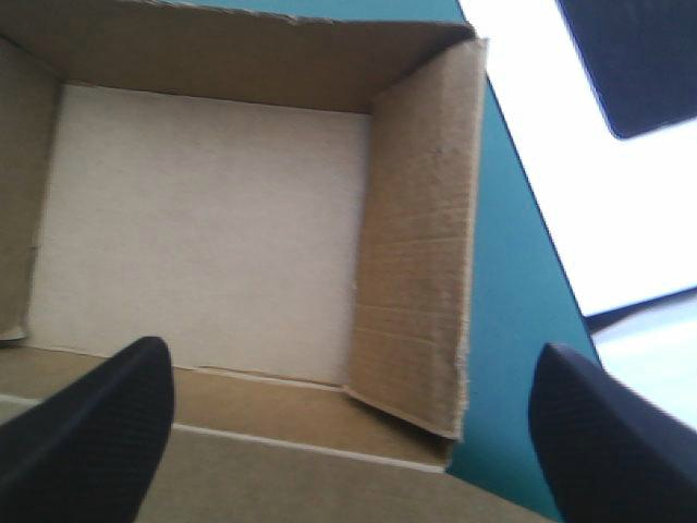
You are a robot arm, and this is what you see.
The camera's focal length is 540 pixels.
Query: Checking: how far is the surface at [345, 293] from the surface at [284, 295]?
A. 2.8 inches
B. 1.5 inches
Result: B
Query: Work out whether the surface at [648, 440] or the surface at [284, 295] is the more distant one.
A. the surface at [648, 440]
B. the surface at [284, 295]
Result: B
Query: What's the camera depth reading for the surface at [313, 224]?
A. 49.0 inches
B. 25.9 inches
C. 7.3 inches
D. 13.7 inches
Result: D
Query: I'm trying to figure out if the surface at [183, 272] or the surface at [612, 482] is closer to the camera. Which?
A. the surface at [612, 482]
B. the surface at [183, 272]
Result: A
Query: Let me know the depth of the surface at [345, 293].
A. 13.4 inches
B. 8.0 inches
C. 22.6 inches
Result: A
Query: What's the range from the camera to the surface at [306, 349]?
A. 13.2 inches
B. 7.1 inches
Result: A
Query: Report the point-to-point distance between the surface at [313, 224] and the surface at [648, 440].
A. 22.1 inches
B. 11.0 inches
Result: B
